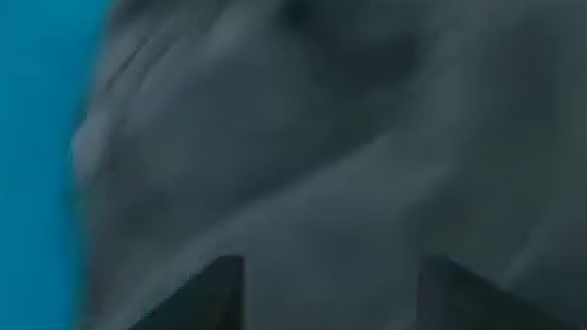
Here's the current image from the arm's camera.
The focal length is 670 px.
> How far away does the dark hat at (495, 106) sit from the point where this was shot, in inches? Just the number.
6.0
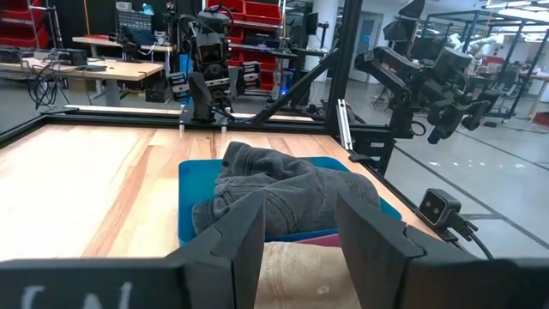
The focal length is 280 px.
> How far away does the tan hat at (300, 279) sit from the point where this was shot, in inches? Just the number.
8.1
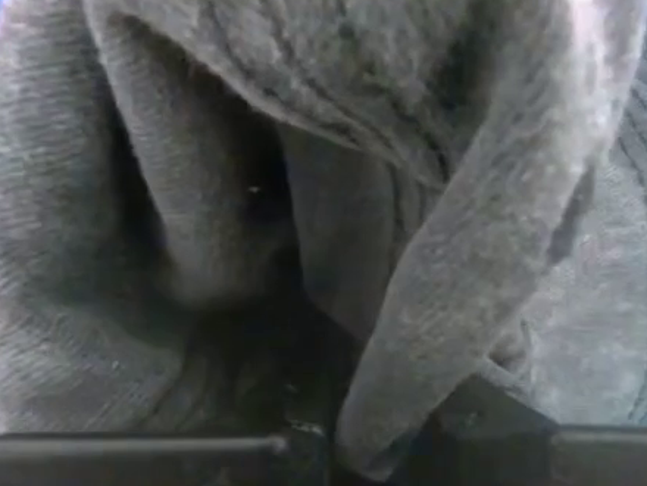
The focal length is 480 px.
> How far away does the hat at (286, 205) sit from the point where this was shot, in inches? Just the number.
3.6
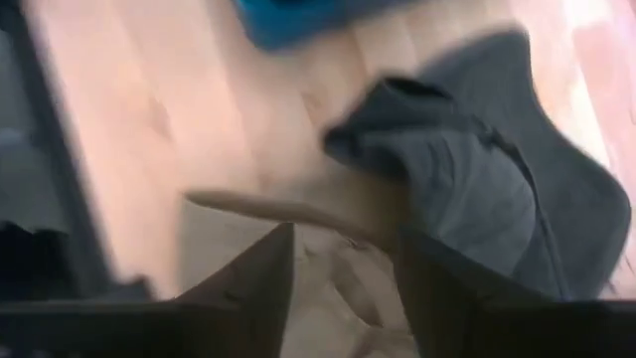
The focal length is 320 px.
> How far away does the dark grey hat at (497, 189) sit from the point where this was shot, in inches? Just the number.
8.1
